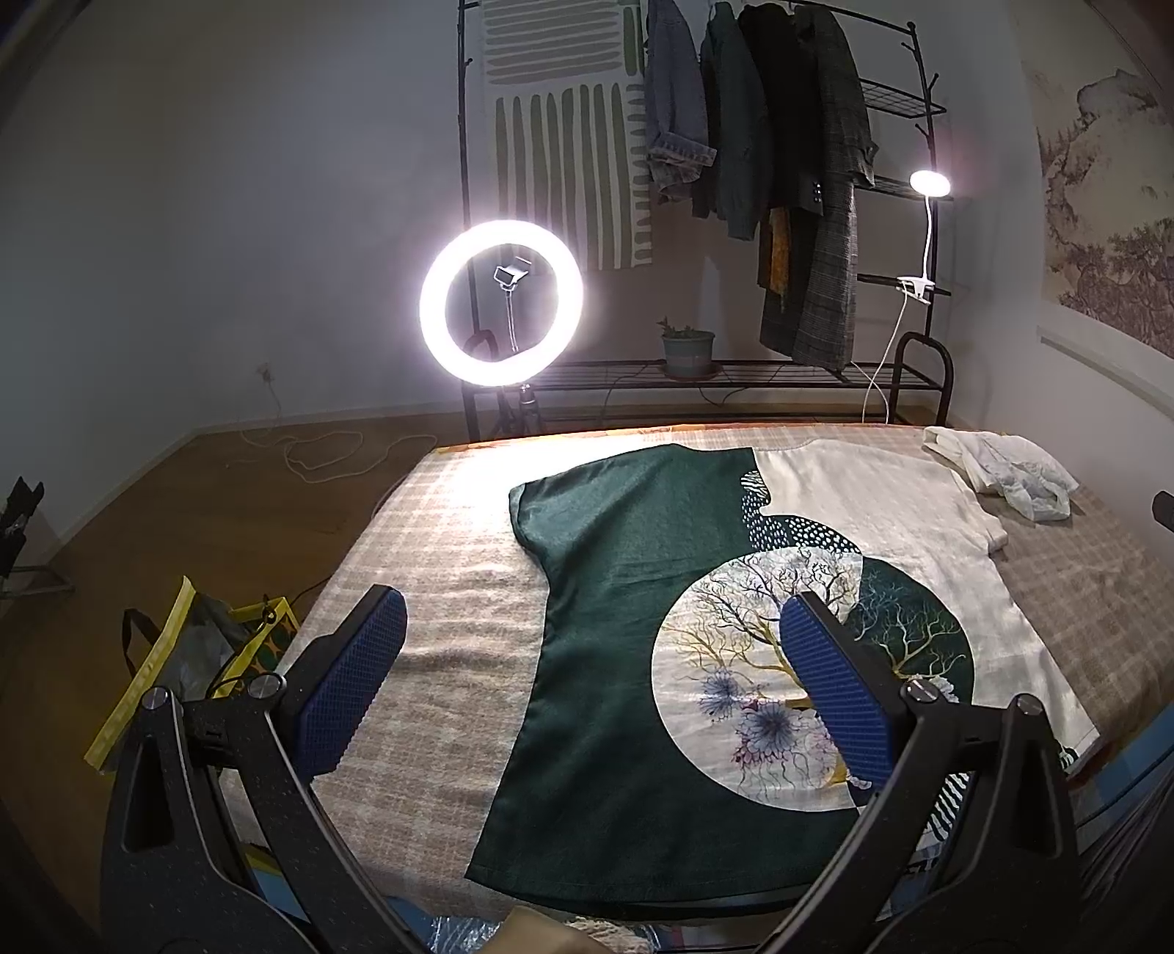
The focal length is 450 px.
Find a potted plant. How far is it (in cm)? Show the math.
Location: (687, 346)
Endpoints: (663, 347), (712, 348)
Size in the image = sqrt((712 - 663)^2 + (348 - 347)^2) = 49 px
Real size ≈ 13.2 cm
Depth = focal length * real size / size in the image = 450 * 13.2 / 49 = 121.2 cm
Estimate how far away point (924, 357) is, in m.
1.27
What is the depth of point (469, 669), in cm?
33.5
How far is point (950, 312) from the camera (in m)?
1.27
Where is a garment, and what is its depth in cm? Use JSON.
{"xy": [674, 94], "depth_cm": 68.4}
